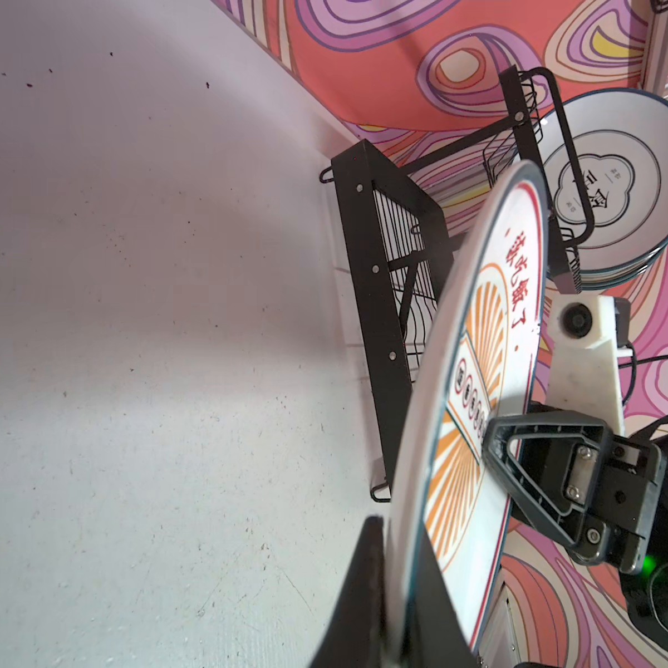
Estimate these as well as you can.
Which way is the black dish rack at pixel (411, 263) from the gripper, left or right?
right
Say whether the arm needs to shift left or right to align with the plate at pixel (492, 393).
right
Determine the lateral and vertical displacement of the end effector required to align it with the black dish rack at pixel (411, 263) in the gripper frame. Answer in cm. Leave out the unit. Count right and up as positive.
[2.4, -3.7]
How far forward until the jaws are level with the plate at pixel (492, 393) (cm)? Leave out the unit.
8.0
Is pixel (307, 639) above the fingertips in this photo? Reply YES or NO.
NO
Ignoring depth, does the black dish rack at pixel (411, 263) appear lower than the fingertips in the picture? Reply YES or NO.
NO
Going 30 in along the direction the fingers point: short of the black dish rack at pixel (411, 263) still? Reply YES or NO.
NO
